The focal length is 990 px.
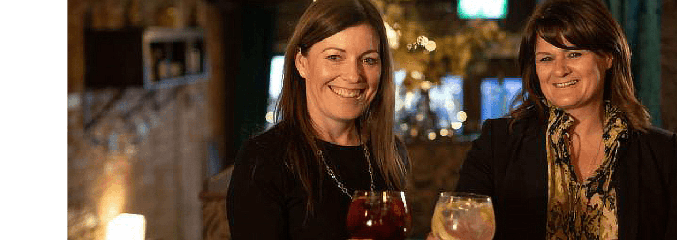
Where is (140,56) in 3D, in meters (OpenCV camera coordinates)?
(-1.21, -0.39, 6.29)

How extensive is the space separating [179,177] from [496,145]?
7.41 meters

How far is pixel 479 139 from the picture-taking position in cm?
199

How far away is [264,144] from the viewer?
188cm

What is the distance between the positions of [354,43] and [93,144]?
4864mm

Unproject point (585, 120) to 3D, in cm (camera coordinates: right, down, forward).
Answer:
(49, 0, 194)

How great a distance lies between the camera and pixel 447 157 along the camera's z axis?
4.72 m

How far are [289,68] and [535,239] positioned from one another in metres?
0.58

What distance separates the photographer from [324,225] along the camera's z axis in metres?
1.85

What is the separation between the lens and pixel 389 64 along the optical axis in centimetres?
193

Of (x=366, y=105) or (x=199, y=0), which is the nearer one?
(x=366, y=105)

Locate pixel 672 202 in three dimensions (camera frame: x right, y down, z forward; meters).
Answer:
(0.64, 0.16, 1.86)

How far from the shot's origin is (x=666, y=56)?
345cm

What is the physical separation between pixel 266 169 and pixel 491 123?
474 millimetres

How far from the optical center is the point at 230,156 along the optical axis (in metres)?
11.4

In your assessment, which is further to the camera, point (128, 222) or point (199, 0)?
point (199, 0)

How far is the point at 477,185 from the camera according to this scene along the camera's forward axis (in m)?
1.96

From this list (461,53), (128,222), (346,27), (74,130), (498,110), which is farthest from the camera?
(498,110)

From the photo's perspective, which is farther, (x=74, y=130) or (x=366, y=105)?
(x=74, y=130)

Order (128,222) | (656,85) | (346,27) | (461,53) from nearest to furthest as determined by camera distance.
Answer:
(346,27)
(656,85)
(461,53)
(128,222)

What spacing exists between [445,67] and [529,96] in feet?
9.98

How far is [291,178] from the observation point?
1844 millimetres

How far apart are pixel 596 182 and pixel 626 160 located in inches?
2.9
